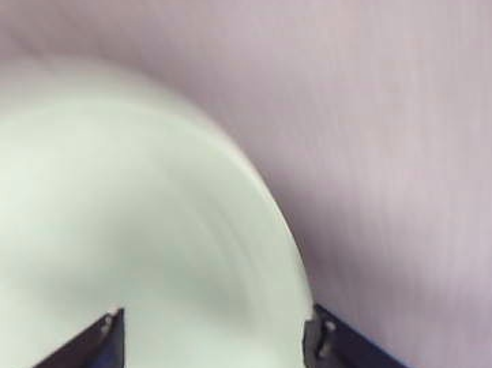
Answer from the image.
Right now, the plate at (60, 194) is 15.6 cm from the gripper tips.
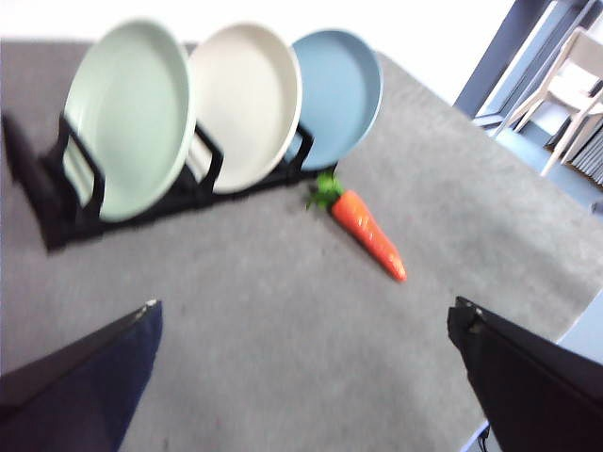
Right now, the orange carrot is 43.5 cm from the gripper tips.
